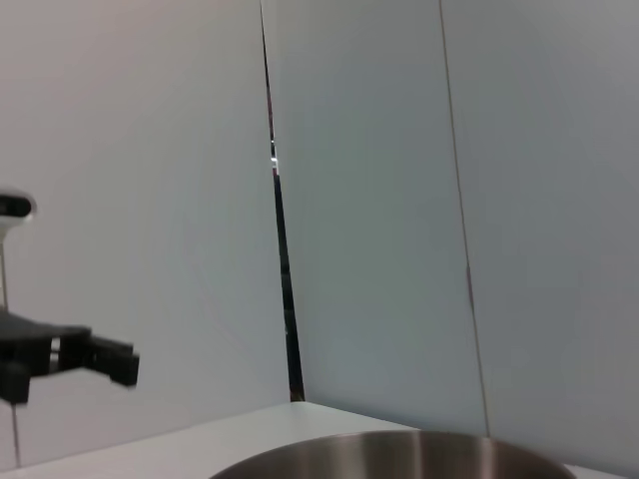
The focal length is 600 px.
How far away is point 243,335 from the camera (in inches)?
37.93

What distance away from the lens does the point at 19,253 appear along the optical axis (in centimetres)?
77.4

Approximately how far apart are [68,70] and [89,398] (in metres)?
0.442

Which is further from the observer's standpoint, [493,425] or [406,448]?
[493,425]

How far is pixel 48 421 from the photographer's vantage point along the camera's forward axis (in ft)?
2.577

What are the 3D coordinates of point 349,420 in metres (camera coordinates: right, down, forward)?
(0.034, 0.257, 0.865)

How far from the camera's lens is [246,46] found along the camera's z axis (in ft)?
3.240

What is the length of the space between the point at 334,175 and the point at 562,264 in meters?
0.384

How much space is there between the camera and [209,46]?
0.947 m

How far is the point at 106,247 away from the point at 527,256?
0.553 metres

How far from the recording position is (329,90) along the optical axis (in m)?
0.884

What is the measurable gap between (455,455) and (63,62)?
2.322 ft

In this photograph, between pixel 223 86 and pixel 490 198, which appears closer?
pixel 490 198

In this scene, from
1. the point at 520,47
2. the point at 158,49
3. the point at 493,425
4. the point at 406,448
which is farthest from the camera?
the point at 158,49

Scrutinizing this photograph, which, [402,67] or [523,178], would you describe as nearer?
[523,178]

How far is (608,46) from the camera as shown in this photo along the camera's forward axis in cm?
54.6

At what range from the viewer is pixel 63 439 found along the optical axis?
79.5 cm

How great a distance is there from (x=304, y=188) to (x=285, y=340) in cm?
25.9

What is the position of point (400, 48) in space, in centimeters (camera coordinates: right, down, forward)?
(9.3, -24.0, 75.8)

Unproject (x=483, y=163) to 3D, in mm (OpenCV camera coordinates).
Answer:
(174, -86, 671)

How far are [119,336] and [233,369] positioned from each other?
0.623 ft

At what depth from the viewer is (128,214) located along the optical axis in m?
0.860

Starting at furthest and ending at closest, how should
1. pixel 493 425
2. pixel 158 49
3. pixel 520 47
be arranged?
pixel 158 49
pixel 493 425
pixel 520 47
